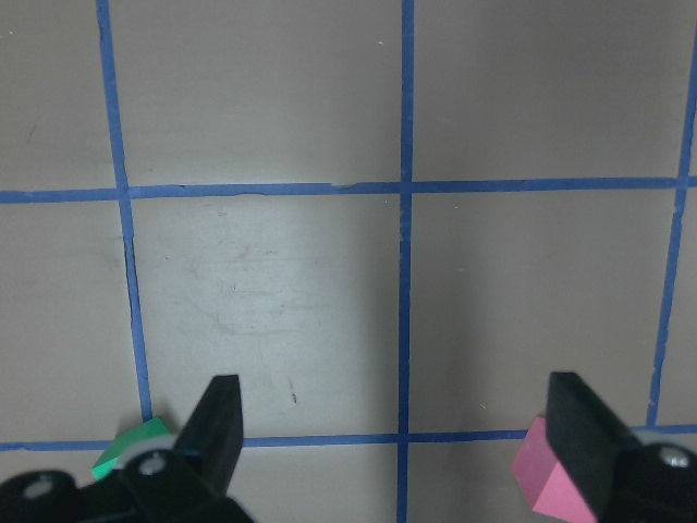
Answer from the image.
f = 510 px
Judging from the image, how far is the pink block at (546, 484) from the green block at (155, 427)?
35.0 cm
